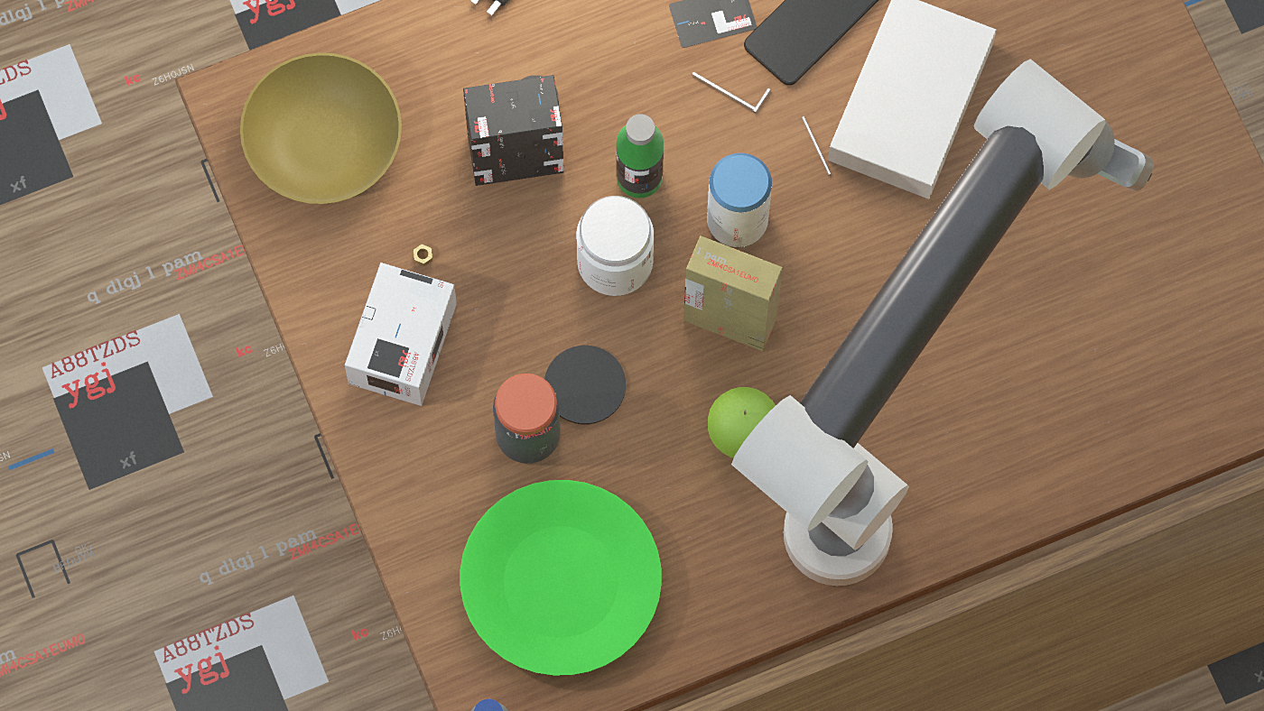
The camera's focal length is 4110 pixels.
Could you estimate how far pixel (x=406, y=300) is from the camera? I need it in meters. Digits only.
4.32
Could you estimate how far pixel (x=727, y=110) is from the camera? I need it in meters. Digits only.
4.46
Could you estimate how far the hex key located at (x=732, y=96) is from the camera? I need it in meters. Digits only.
4.46
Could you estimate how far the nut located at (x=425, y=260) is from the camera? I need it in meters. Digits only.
4.40
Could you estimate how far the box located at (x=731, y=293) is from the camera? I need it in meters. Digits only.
4.24
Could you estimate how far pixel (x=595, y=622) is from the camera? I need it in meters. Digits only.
4.28
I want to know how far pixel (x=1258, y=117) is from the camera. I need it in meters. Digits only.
5.12
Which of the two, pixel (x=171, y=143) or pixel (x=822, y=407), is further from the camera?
pixel (x=171, y=143)
